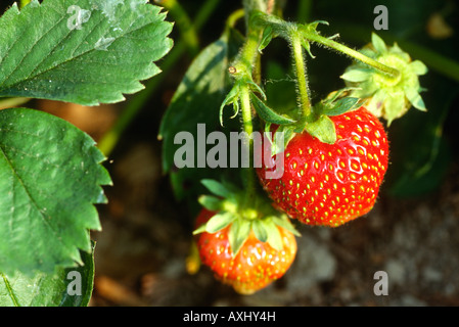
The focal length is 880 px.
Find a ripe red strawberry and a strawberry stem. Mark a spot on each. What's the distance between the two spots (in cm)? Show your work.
Ripe red strawberry: pixel (332, 172), depth ≈ 21.2 cm
Strawberry stem: pixel (353, 54), depth ≈ 20.8 cm
Gap across the image ≈ 2.8 cm
Depth gap = 21.2 − 20.8 = 0.4 cm
Total distance = √(gap across the image² + depth gap²) = √(2.8² + 0.4²) = 2.8 cm
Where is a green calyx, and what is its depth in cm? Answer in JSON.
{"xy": [241, 217], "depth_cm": 23.1}
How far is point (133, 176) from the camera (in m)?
0.309
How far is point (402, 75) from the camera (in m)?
0.229
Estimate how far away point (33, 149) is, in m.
0.215
